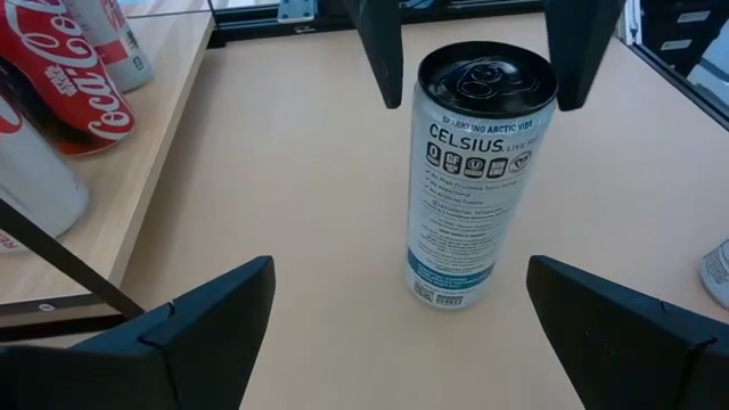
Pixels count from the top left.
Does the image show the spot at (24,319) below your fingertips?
Yes.

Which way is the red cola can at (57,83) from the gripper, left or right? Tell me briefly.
Confirmed: left.

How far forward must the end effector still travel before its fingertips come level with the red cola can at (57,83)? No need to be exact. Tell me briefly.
0.16 m or so.

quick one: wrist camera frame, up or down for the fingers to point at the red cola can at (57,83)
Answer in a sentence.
Shift up, then it points at the red cola can at (57,83).

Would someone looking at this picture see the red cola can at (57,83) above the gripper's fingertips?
Yes.

